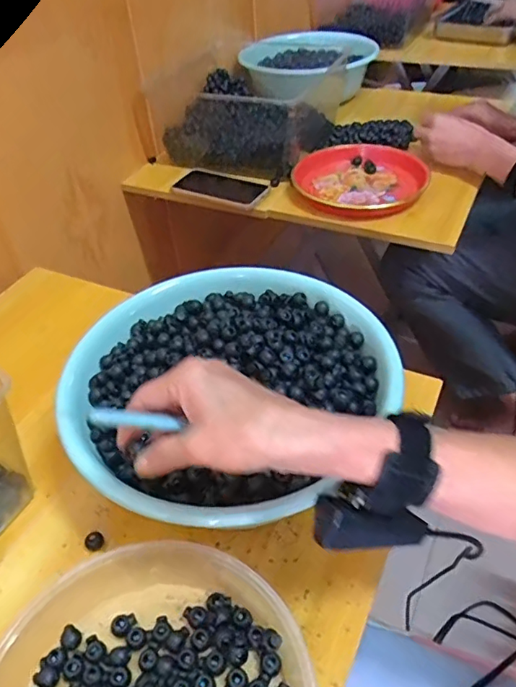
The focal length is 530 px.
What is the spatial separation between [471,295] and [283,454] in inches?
30.05

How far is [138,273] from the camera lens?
107.8cm

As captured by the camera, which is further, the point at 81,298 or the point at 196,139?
the point at 196,139

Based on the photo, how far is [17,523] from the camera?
1.615 ft

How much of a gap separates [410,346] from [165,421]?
3.312 feet

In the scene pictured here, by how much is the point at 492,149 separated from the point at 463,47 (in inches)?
27.54

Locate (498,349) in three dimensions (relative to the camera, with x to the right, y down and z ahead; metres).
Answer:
(0.442, 0.011, 0.990)

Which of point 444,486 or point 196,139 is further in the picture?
point 196,139

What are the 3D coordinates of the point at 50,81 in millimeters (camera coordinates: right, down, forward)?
(-311, -394, 797)

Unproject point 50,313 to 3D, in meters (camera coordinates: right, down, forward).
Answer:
(-0.268, -0.038, 0.686)

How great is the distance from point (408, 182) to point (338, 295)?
429mm

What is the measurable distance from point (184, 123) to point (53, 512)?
2.523ft

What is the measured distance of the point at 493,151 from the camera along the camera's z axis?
0.88 m

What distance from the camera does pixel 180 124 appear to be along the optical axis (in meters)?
1.00

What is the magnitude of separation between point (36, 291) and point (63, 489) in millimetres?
312

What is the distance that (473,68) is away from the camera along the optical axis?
1.41 m

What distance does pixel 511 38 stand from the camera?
133.5 centimetres

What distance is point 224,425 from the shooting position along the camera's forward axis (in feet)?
1.01

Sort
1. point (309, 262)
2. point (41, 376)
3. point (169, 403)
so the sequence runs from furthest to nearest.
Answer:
point (309, 262) → point (41, 376) → point (169, 403)

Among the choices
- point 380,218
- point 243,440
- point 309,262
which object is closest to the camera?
point 243,440

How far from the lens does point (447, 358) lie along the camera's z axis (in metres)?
1.04

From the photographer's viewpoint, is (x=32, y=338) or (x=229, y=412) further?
(x=32, y=338)

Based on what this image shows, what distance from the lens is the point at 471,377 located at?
1027 mm
